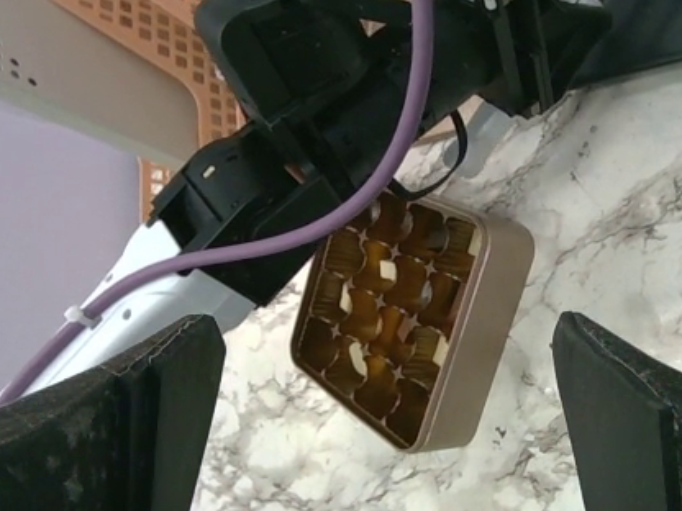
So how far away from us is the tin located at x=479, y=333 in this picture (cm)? Roughly 45.5 cm from the viewpoint.
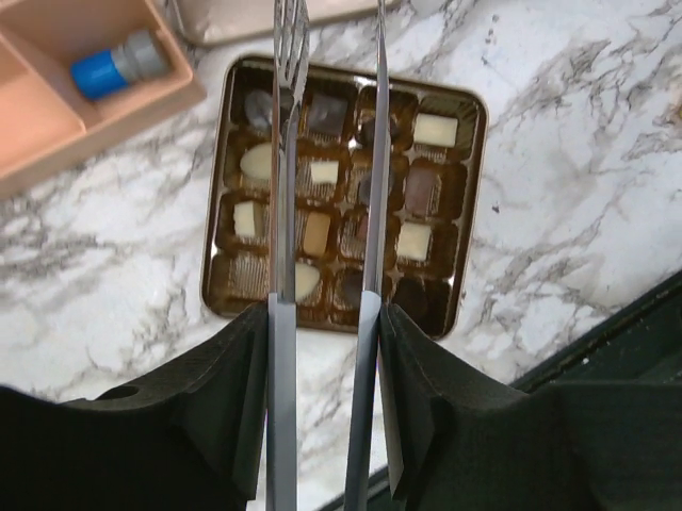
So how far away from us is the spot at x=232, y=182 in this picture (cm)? Roughly 29.3 cm from the viewpoint.
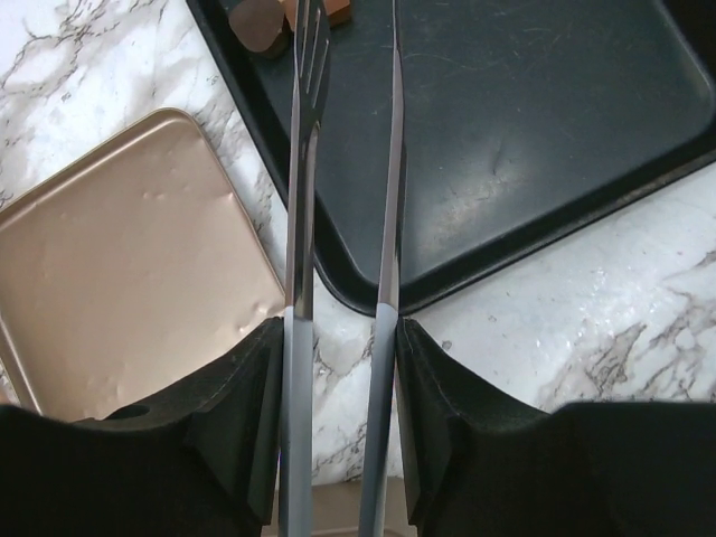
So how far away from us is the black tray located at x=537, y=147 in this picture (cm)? Roughly 23.7 cm from the viewpoint.
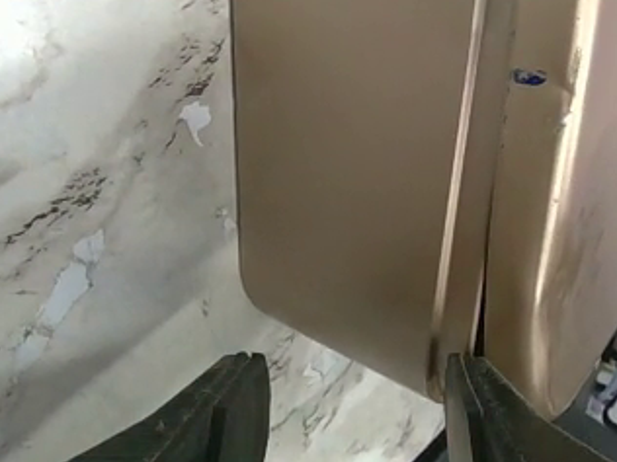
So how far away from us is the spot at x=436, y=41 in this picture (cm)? Roughly 12.5 cm from the viewpoint.
